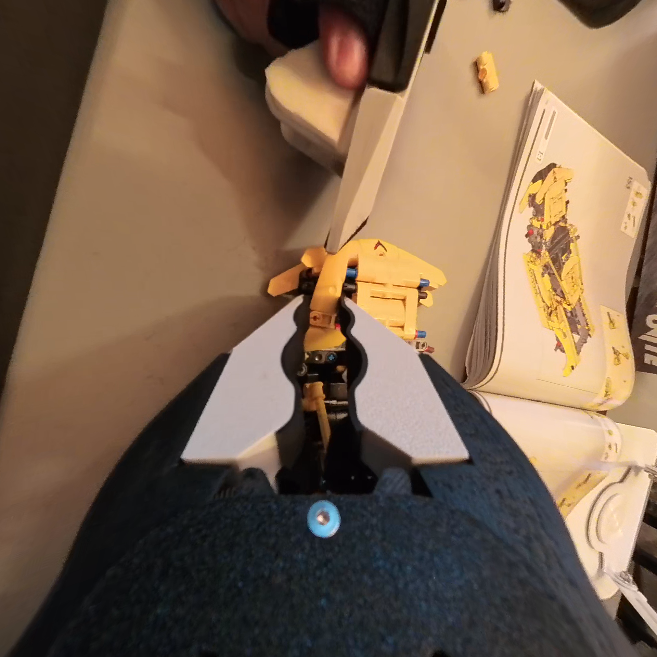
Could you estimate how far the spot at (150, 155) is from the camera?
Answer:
146 mm
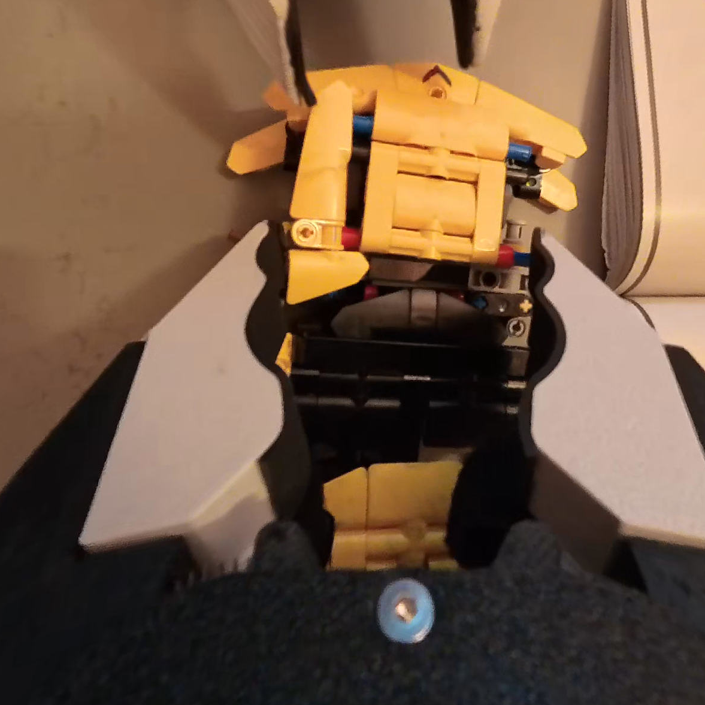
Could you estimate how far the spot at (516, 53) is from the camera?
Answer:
157 mm
